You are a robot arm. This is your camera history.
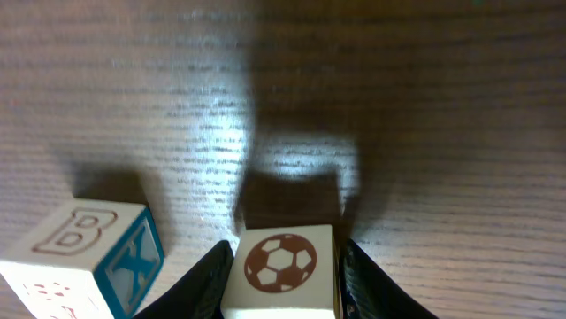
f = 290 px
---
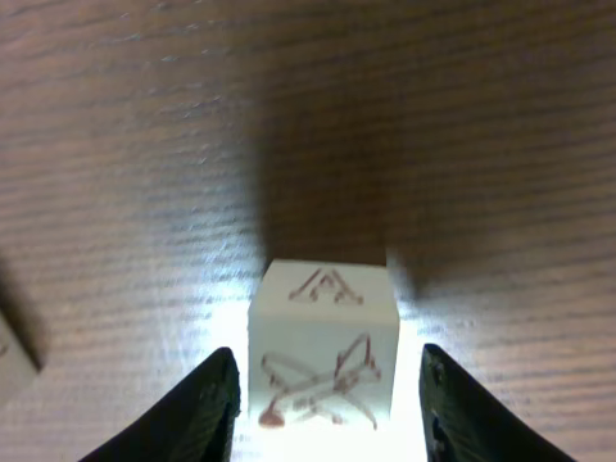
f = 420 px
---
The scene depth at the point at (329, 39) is 4 inches.
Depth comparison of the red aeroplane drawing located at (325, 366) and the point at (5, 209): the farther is the point at (5, 209).
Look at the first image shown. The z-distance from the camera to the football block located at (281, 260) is 3 inches.
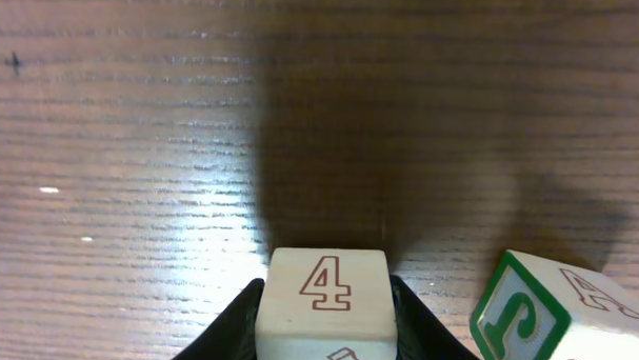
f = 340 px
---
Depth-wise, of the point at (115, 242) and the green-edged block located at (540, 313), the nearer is the green-edged block located at (540, 313).
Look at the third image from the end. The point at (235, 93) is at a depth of 3 inches.
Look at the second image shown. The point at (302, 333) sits 3 inches from the camera.
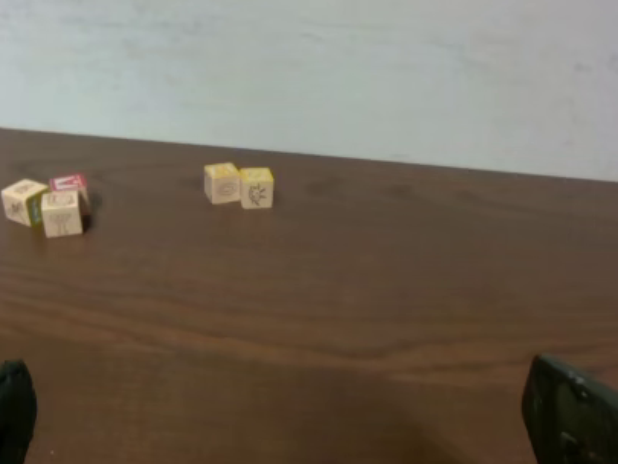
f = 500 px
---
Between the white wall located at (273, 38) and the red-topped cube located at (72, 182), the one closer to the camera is the red-topped cube.
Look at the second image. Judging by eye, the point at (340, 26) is 4 inches from the camera.
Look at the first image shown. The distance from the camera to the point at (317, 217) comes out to 4 inches.
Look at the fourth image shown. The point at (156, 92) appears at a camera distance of 22 inches.
